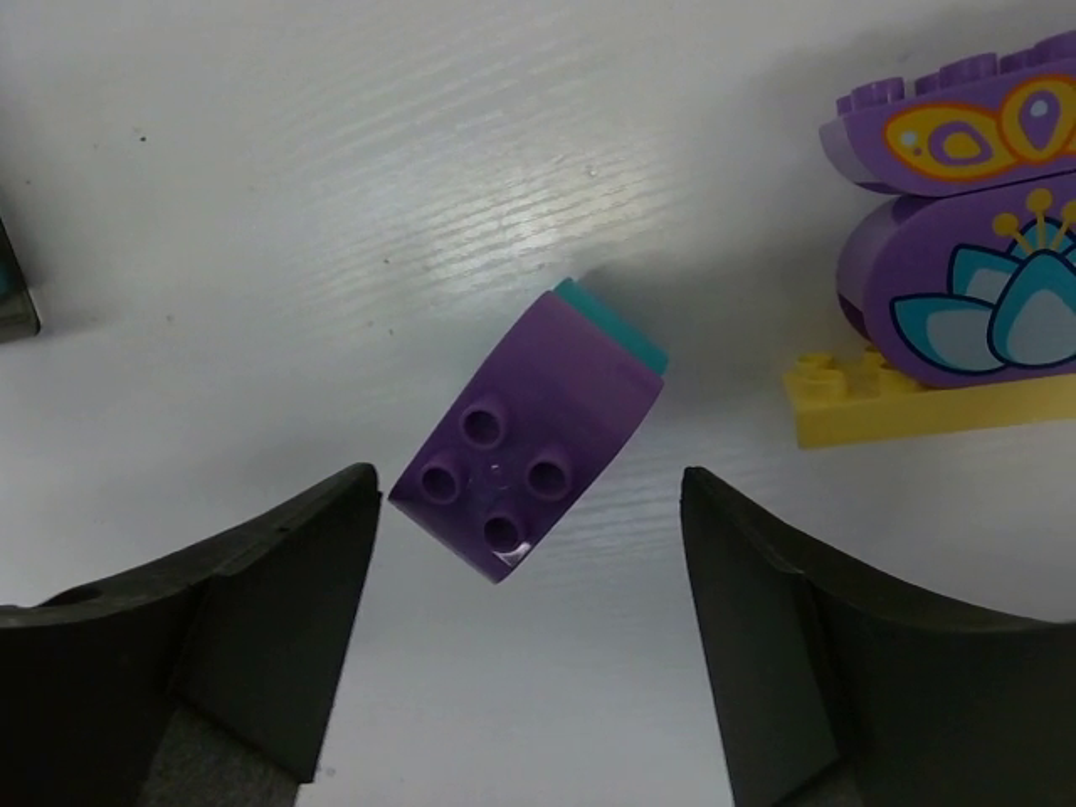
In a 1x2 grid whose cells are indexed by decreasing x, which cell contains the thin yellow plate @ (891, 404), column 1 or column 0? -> column 0
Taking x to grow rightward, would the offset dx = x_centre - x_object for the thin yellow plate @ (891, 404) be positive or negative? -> negative
